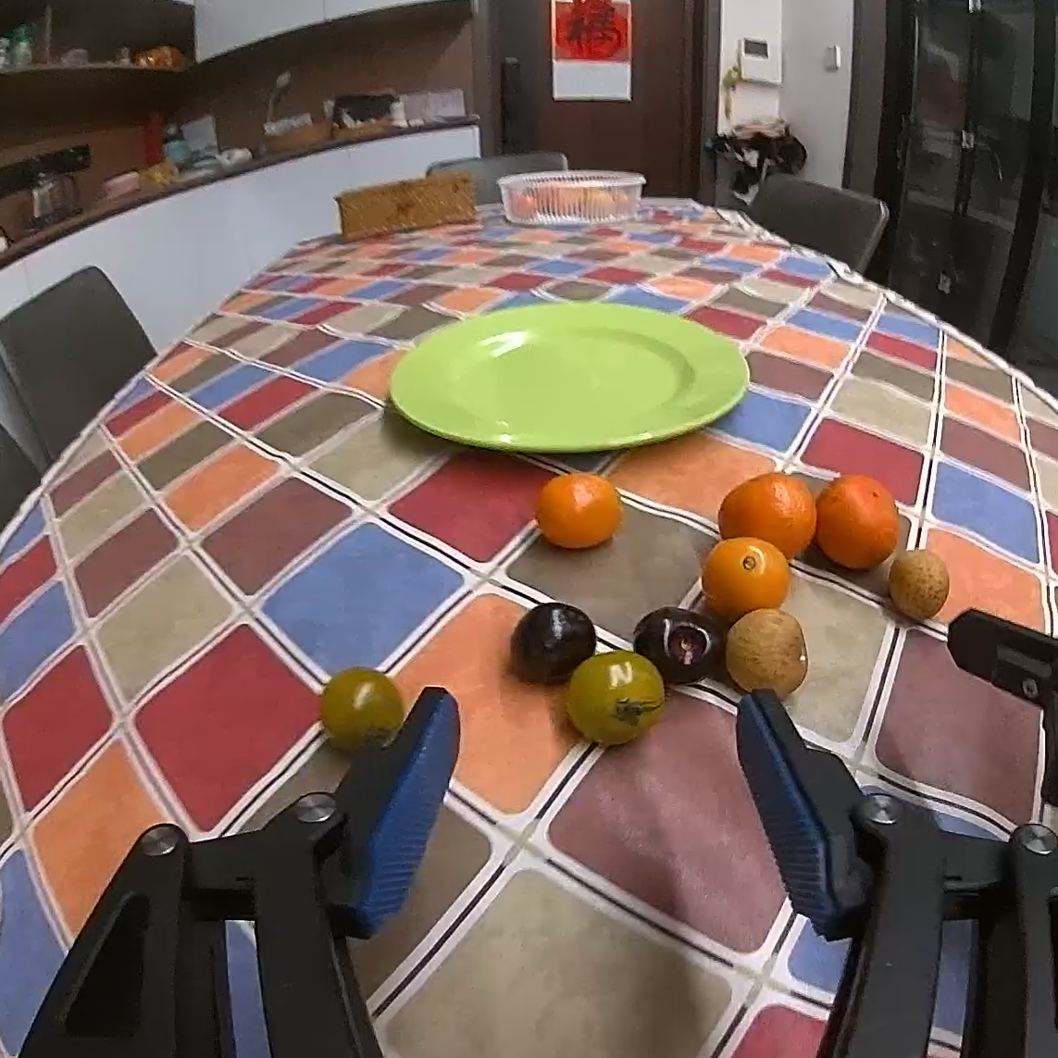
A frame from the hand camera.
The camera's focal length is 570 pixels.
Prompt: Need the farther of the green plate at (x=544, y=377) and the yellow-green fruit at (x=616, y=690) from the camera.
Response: the green plate

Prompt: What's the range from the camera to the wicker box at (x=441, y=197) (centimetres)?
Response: about 85.1 centimetres

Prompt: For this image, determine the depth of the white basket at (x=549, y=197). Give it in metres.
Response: about 0.806 metres

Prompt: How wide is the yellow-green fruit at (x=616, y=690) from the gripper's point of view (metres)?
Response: about 0.028 metres

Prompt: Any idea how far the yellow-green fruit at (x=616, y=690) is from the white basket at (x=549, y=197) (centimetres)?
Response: about 90.5 centimetres

